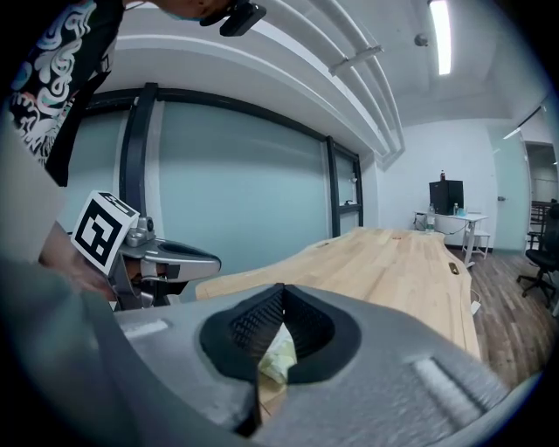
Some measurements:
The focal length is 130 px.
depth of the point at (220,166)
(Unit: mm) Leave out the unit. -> 770
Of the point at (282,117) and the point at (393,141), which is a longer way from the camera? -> point at (393,141)
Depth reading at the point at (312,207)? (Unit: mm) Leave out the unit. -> 1333
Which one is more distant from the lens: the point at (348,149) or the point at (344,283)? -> point at (348,149)
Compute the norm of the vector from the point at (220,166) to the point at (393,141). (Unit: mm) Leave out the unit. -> 2690
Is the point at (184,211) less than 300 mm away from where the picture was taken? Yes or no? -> no
